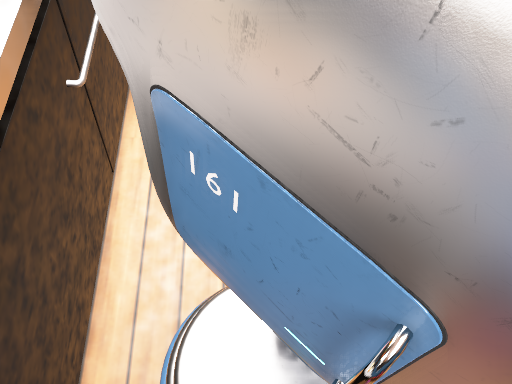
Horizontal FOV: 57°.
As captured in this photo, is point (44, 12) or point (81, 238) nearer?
point (44, 12)

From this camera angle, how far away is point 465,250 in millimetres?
145

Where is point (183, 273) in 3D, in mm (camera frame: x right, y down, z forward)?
(-245, 275, 1586)

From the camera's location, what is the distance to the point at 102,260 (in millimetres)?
1590

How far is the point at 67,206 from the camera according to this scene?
121.4 cm

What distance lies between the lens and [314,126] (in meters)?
0.163

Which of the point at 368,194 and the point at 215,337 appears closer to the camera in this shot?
the point at 368,194

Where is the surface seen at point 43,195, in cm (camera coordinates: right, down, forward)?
(-47.4, 0.8, 104.9)

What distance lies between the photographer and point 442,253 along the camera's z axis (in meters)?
0.153

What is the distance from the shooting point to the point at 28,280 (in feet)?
3.205

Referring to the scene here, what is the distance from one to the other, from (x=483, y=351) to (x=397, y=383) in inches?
3.49

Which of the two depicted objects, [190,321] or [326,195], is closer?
[326,195]

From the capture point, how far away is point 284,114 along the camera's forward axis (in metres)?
0.171

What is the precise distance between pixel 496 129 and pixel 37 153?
3.407 feet

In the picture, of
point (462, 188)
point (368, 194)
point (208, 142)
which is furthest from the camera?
point (208, 142)

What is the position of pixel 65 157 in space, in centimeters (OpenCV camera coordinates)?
(-48.2, -8.7, 119.1)

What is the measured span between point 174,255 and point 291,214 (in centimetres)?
145.7

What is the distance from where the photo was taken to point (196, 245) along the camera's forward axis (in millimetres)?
351

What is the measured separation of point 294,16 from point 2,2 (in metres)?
0.884

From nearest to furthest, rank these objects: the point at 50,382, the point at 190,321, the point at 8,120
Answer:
the point at 8,120 < the point at 50,382 < the point at 190,321

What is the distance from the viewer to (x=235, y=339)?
1.189 m

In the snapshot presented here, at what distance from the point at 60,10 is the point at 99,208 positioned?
0.639 metres

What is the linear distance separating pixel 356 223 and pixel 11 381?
3.139 ft
